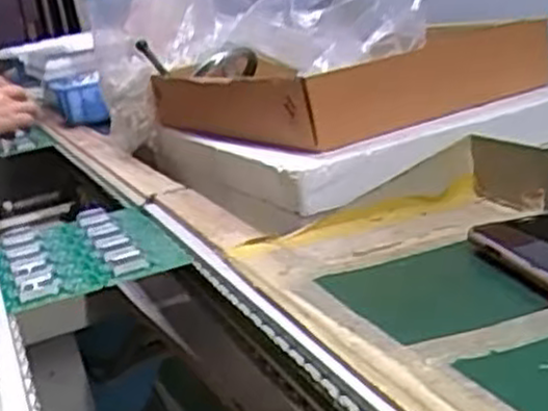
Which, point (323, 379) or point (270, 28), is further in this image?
point (270, 28)

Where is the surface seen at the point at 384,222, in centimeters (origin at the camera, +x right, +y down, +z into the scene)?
(7.6, 1.2, 55.7)

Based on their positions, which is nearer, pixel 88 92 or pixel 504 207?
pixel 504 207

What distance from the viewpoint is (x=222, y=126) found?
0.791 m

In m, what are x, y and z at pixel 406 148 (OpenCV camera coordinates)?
(0.096, -0.042, 0.584)

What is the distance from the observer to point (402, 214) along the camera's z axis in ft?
1.843

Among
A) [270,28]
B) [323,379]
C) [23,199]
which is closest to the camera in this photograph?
[323,379]

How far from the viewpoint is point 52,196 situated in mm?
1229

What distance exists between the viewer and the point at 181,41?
1048mm

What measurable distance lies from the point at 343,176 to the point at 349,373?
23.3cm

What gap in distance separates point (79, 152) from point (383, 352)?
2.916 ft

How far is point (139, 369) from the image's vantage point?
113.4 centimetres

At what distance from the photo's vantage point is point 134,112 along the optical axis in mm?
984

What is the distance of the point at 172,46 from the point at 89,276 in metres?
0.541

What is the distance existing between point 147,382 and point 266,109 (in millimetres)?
595

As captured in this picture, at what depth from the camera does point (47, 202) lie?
1220 millimetres

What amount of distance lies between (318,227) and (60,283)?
189 mm

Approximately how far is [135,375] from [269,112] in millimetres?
593

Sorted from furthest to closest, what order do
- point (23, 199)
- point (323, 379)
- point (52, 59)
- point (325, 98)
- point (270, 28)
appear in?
1. point (52, 59)
2. point (23, 199)
3. point (270, 28)
4. point (325, 98)
5. point (323, 379)

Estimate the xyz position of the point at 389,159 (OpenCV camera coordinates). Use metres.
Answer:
(0.083, -0.033, 0.574)

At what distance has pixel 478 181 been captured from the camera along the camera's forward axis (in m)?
0.565

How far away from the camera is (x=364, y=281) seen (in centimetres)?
45.1

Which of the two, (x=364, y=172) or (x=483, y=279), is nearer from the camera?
(x=483, y=279)
